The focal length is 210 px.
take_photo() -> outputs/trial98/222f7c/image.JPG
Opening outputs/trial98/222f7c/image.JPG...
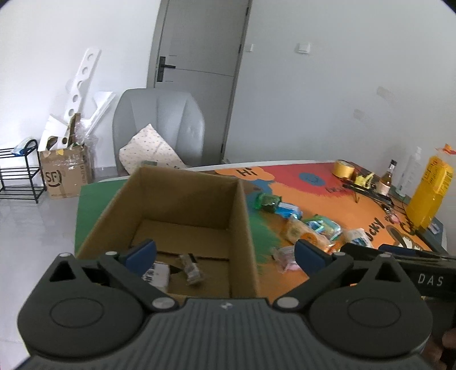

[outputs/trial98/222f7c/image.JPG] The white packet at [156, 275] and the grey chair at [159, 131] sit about 95 centimetres from each other.
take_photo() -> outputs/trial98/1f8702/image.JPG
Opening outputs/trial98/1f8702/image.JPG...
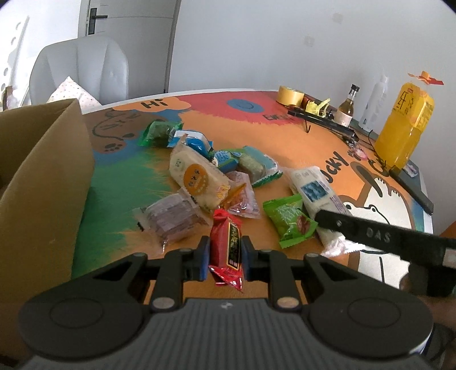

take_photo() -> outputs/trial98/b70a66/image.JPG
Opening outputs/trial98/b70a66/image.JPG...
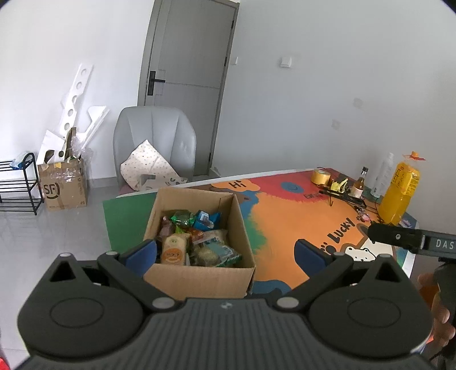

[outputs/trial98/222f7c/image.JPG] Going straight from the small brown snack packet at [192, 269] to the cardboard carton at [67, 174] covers 160 centimetres.
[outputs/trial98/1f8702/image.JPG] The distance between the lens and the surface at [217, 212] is 16 centimetres.
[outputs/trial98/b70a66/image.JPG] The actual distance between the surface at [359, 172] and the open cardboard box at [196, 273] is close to 116 centimetres.
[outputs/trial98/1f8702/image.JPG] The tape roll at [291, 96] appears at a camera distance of 56 centimetres.
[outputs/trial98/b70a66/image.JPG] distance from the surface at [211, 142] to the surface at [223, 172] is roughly 39 centimetres
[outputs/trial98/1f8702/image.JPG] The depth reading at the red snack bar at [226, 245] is 14 centimetres.
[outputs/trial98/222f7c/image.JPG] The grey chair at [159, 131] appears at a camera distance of 103 centimetres.
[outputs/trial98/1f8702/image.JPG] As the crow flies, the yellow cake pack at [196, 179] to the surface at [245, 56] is 120 centimetres.
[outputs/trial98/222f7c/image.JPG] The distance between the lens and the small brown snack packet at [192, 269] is 25 centimetres.
